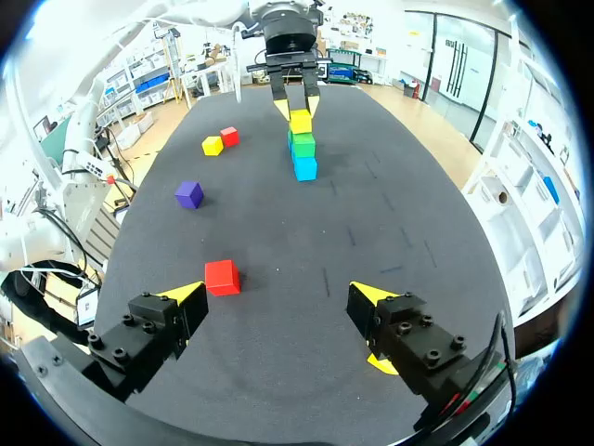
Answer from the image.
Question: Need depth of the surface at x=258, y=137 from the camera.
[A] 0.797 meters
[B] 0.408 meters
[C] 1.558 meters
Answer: B

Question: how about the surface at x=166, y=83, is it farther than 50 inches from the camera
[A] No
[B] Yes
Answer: B

